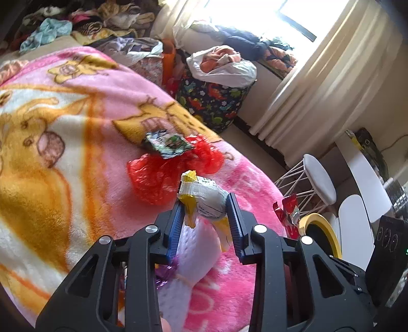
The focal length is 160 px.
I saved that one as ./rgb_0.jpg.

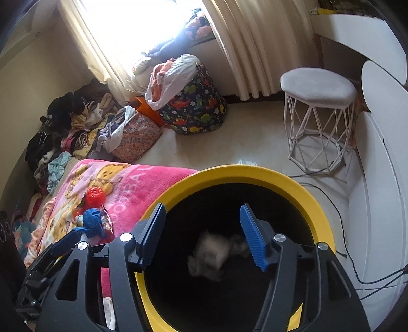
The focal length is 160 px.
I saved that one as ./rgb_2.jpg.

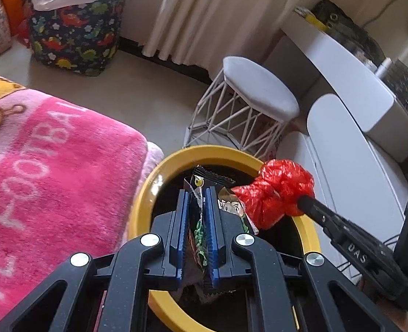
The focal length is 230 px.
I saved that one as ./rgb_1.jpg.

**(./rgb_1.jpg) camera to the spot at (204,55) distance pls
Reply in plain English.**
The spot at (204,55) is at a depth of 1.234 m.

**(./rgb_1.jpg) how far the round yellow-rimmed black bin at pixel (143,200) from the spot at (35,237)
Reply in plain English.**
The estimated distance from the spot at (35,237) to the round yellow-rimmed black bin at pixel (143,200) is 0.119 m.

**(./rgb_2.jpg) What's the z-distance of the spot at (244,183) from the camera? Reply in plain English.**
From the look of it, the spot at (244,183) is 0.224 m from the camera.

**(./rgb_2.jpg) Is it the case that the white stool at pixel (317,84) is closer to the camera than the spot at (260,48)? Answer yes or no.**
yes

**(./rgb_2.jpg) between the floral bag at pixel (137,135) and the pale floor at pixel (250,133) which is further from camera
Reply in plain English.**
Comparing the floral bag at pixel (137,135) with the pale floor at pixel (250,133), the object at greater depth is the floral bag.

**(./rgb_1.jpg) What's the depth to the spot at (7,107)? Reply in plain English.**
The range from the camera to the spot at (7,107) is 0.208 m.

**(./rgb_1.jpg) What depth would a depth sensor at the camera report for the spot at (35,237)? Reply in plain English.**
From the lens, the spot at (35,237) is about 0.165 m away.

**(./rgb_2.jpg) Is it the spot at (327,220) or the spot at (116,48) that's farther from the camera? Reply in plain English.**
Between the spot at (327,220) and the spot at (116,48), the one lying at greater depth is the spot at (116,48).

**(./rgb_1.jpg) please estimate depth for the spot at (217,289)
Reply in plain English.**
The spot at (217,289) sits 0.070 m from the camera.

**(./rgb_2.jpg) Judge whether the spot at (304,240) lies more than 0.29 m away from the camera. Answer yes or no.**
no

